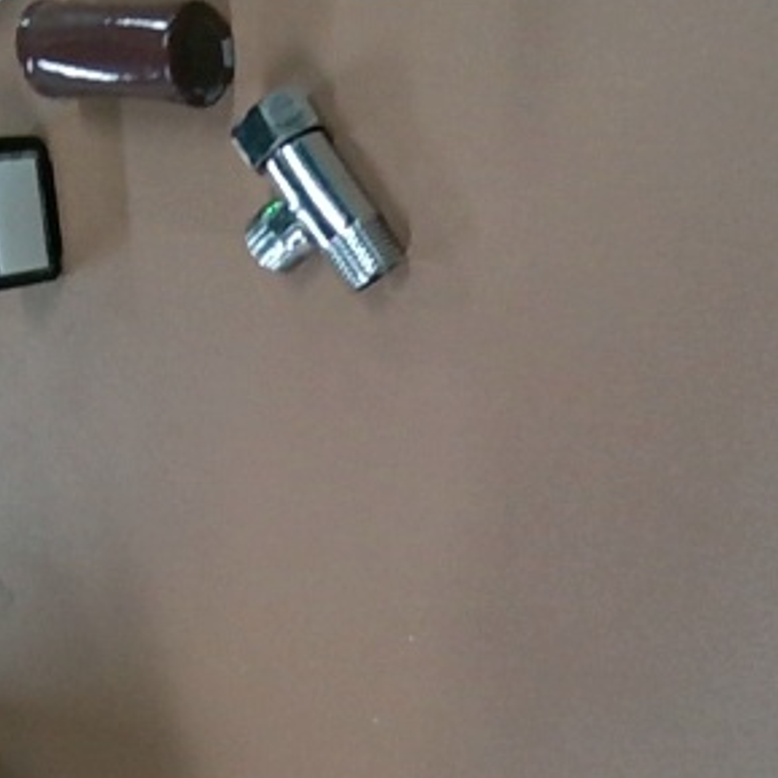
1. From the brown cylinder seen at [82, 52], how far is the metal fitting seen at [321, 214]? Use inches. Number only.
3
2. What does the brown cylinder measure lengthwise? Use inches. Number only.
3
